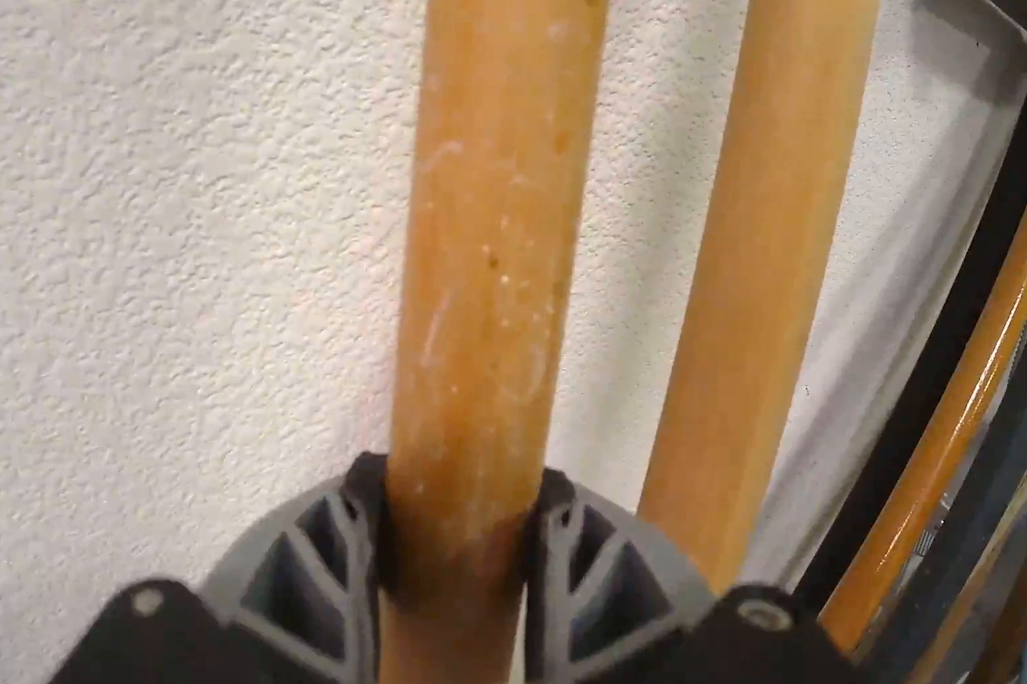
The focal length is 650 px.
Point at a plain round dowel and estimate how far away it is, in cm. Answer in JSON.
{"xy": [802, 69], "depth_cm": 13.5}
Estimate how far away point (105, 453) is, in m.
0.179
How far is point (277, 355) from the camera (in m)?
0.193
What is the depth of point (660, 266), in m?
0.269
